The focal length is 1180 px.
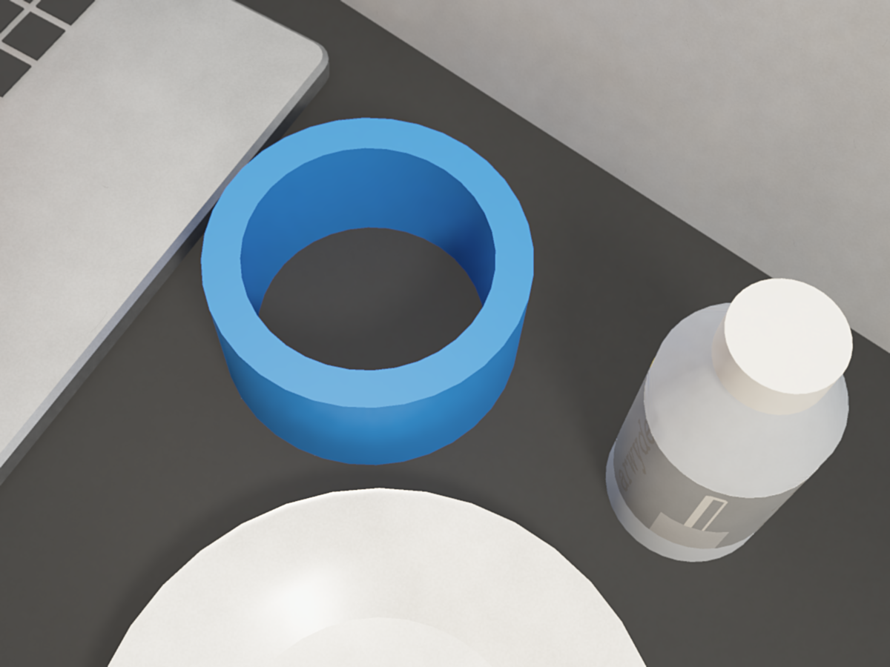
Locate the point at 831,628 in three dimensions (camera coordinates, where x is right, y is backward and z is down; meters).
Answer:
(0.117, -0.355, 0.089)

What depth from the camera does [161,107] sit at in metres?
0.414

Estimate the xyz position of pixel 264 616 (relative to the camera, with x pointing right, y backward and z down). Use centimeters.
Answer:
(-5.2, -34.1, 8.2)

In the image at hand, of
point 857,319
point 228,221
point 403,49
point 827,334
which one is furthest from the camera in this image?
point 403,49

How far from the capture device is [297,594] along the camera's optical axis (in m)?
0.344

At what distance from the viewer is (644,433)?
31.7 centimetres

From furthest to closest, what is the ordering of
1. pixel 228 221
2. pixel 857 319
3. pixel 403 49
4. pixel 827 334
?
pixel 403 49 > pixel 857 319 > pixel 228 221 > pixel 827 334

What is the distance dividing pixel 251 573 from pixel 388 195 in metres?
0.131

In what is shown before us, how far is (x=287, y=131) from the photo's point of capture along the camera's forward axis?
0.426m

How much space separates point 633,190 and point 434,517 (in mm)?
146

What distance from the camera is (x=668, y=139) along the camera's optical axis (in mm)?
388

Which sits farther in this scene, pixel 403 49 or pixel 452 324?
pixel 403 49

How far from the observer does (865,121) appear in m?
0.326

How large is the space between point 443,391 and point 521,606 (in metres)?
0.068

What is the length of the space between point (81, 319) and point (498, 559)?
0.153m

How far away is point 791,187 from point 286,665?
210 mm

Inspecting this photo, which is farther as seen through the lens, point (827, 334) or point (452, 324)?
point (452, 324)

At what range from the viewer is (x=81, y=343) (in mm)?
374

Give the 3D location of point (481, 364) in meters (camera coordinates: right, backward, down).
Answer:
(0.010, -0.336, 0.009)

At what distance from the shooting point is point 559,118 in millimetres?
419

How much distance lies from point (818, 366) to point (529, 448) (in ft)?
0.404

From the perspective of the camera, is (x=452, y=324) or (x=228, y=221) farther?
(x=452, y=324)

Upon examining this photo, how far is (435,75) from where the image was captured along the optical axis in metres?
0.440
